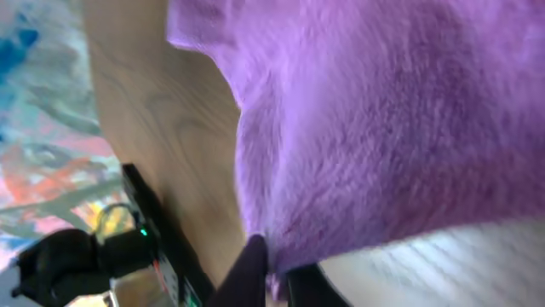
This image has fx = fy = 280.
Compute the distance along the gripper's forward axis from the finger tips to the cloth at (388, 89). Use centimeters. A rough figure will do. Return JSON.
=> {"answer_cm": 5}
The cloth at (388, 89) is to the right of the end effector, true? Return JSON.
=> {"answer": true}
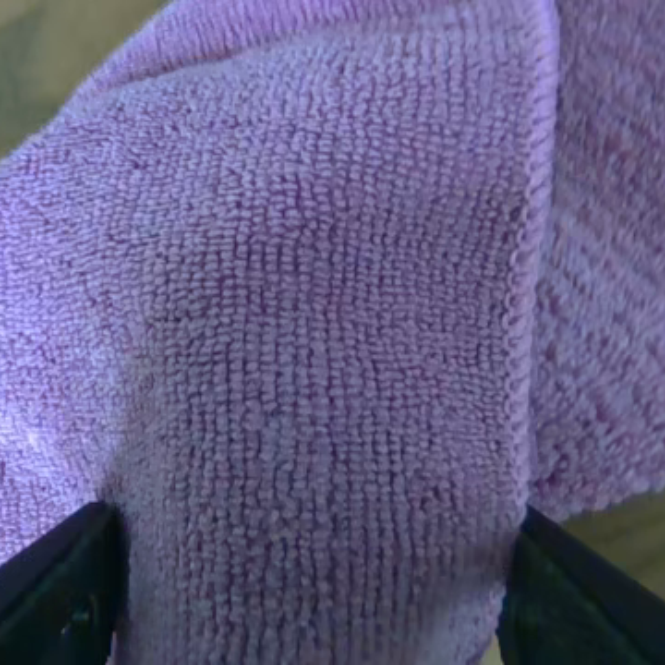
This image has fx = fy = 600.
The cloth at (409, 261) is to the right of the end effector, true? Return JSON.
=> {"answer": true}
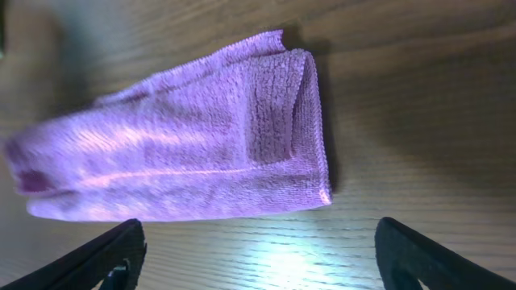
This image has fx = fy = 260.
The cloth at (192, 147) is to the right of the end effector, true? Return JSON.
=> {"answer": false}
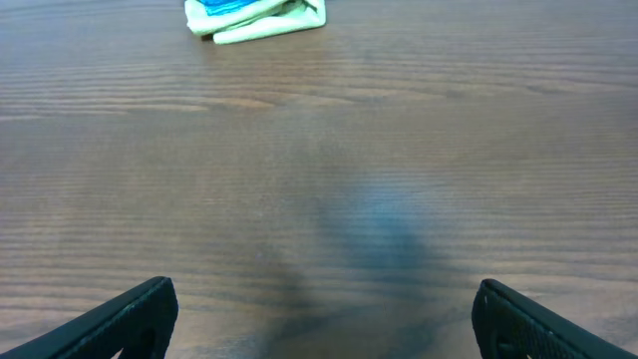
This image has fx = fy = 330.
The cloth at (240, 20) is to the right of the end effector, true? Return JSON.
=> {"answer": false}
